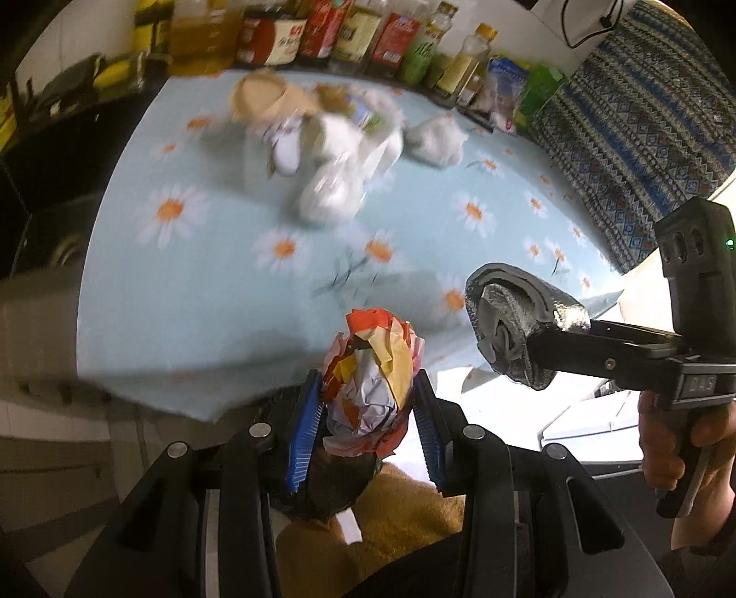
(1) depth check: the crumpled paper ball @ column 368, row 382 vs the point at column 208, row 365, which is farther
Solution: The farther one is the point at column 208, row 365.
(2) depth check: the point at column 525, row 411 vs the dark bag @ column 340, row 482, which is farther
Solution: The farther one is the point at column 525, row 411.
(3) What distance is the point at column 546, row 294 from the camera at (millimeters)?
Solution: About 119 mm.
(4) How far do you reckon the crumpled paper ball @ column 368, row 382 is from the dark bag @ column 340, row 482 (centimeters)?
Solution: It comes to 47.7 cm.
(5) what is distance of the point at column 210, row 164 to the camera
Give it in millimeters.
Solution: I'd say 203 mm.
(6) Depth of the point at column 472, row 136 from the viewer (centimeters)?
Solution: 40.8 cm, roughly.
